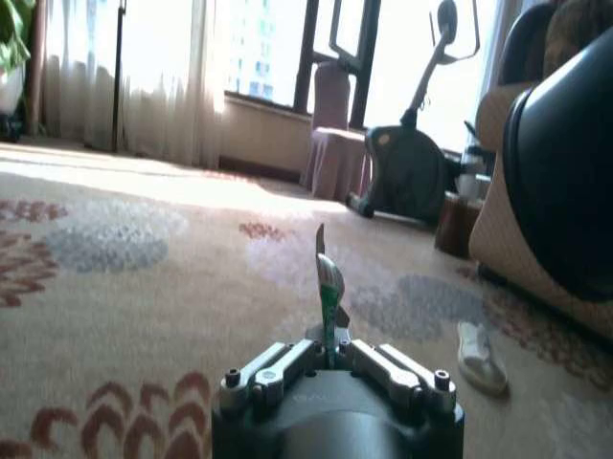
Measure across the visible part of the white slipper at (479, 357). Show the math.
Real span ≈ 7.9 cm
Opposite edges: (460, 368), (492, 351)
Apparent span = √((492 - 460)² + (368 - 351)²) = 36 px
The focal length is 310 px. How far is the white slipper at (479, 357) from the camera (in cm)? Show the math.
Distance = focal length × real span / apparent span = 310 × 7.9 / 36 = 68.0 cm
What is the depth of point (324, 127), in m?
2.870
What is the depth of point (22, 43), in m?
1.833
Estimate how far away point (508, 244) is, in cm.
133.8
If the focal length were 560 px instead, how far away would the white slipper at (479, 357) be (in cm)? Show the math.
Distance = focal length × real span / apparent span = 560 × 7.9 / 36 = 122.9 cm
